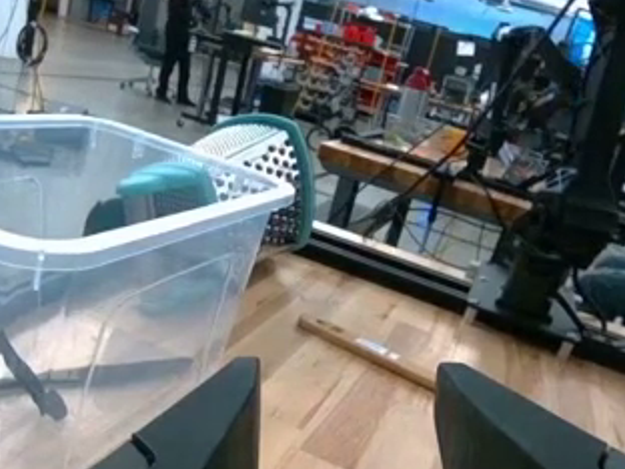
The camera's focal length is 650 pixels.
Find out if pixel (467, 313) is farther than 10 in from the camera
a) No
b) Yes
b
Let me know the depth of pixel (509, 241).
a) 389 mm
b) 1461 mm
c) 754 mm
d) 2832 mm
c
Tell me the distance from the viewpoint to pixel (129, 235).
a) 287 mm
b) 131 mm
a
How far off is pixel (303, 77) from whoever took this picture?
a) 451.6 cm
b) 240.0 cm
a
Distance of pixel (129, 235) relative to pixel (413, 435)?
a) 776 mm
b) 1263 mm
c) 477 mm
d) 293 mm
d
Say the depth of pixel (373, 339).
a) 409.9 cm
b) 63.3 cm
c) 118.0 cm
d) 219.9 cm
b
